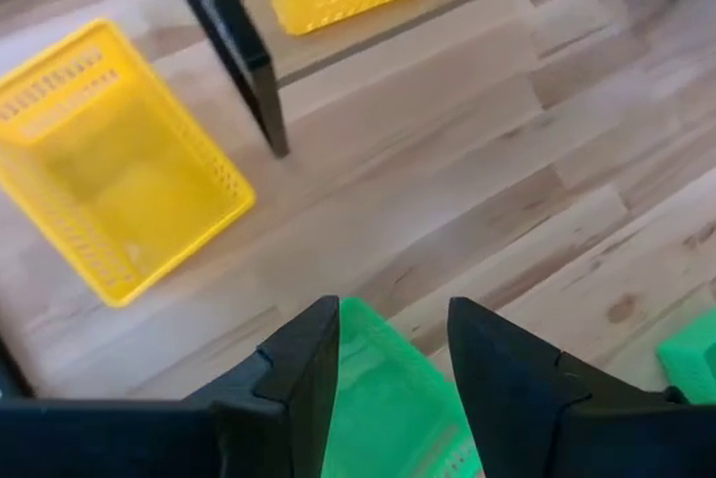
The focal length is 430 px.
Determine if the green basket at (393, 400) sits right or left of the yellow basket at (101, 153) in the picture.
right
In screen terms, is the green basket at (393, 400) up or down from the yellow basket at (101, 153)?
down
